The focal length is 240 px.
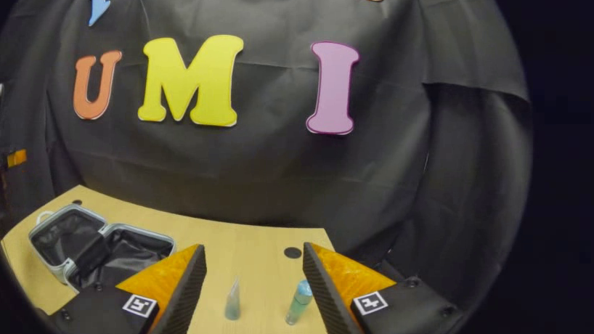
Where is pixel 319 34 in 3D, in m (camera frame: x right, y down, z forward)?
(0.094, -0.472, 0.651)

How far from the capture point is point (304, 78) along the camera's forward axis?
27.10 inches

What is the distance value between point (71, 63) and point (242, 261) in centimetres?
107.5

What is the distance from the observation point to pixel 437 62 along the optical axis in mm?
704

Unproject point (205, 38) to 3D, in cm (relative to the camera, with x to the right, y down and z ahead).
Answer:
(-26.6, -46.5, 61.4)

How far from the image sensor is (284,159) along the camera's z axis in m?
0.763

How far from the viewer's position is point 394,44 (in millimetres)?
691

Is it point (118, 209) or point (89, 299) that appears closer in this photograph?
point (89, 299)

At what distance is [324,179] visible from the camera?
80.3 centimetres

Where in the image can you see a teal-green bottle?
[299, 303]

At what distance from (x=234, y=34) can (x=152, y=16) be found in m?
0.315

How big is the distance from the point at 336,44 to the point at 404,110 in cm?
34.4

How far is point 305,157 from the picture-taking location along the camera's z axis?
77.0cm

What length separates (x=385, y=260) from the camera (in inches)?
39.09

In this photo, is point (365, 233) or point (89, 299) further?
point (365, 233)

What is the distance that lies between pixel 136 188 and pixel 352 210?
80.9cm

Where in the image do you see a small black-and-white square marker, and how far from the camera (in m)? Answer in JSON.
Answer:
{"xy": [369, 302], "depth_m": 0.075}

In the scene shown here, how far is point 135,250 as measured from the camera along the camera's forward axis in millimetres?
477
